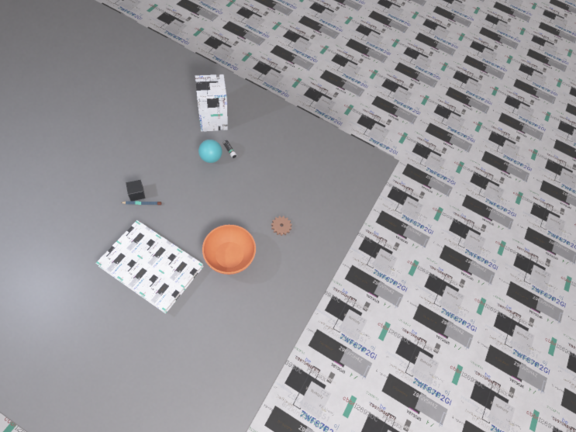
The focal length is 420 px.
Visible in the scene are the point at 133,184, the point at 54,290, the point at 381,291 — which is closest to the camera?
the point at 54,290

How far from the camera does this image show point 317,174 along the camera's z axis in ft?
3.531

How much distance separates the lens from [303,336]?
164.1 centimetres

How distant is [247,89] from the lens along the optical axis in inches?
46.55

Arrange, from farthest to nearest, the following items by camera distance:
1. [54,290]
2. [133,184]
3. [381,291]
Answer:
[381,291] → [133,184] → [54,290]

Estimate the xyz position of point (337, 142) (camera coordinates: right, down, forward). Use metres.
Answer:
(0.133, -0.197, 1.131)

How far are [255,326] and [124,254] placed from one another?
318 mm

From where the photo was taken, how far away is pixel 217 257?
940mm

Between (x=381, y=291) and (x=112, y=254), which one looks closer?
(x=112, y=254)

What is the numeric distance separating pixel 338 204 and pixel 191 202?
0.354m

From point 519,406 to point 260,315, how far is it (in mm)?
1282

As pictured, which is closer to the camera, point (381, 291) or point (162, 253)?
point (162, 253)

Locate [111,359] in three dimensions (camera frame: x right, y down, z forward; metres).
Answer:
(-0.340, 0.276, 0.825)

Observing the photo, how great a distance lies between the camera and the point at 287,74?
227.5 cm

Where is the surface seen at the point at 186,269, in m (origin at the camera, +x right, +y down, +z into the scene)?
(-0.215, 0.113, 0.905)

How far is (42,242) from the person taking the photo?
36.12 inches

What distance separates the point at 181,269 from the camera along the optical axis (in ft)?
2.964

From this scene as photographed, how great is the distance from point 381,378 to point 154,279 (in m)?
1.066

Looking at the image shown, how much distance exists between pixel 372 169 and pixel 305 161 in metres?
0.176

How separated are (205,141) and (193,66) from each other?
311 millimetres

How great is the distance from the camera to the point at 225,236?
95.6 centimetres

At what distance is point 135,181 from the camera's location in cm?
97.3
